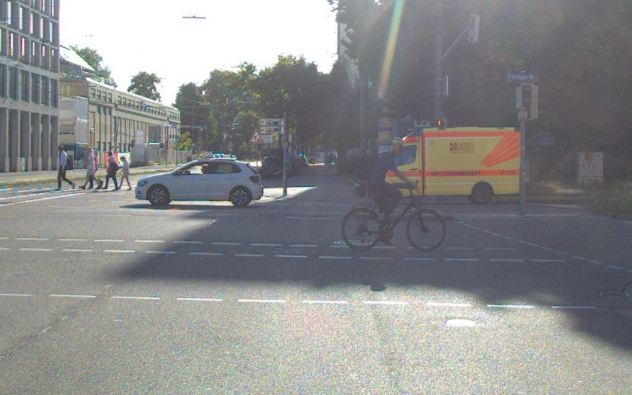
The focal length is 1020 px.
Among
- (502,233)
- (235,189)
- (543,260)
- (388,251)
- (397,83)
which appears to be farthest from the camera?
(397,83)

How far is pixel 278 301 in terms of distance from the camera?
36.9ft

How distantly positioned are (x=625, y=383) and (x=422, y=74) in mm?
41468

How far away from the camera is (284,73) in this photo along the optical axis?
76.4m

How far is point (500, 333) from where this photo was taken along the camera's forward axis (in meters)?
9.55

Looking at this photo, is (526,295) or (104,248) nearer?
(526,295)

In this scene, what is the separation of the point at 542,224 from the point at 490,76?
21957mm

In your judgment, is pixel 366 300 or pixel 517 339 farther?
pixel 366 300

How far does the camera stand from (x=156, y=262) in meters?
15.0

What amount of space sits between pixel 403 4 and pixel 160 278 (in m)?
37.1

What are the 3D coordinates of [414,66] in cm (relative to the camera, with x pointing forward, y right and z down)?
(4904, 477, -603)

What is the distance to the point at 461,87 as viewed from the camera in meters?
46.6

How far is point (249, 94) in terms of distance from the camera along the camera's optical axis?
3127 inches

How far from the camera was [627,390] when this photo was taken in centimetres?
712

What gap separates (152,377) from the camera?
7293 mm

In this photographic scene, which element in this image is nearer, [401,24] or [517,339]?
[517,339]

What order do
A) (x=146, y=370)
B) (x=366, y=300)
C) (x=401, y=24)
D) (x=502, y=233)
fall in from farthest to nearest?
(x=401, y=24) → (x=502, y=233) → (x=366, y=300) → (x=146, y=370)

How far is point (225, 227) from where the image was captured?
71.6ft

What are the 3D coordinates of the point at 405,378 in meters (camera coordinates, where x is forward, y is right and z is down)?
(7.46, 0.66, 1.26)

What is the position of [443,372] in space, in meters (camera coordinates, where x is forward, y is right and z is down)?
(7.68, 0.96, 1.25)

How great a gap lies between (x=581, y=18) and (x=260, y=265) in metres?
29.9

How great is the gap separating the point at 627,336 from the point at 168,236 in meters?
11.5

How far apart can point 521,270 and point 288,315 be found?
5.59 m
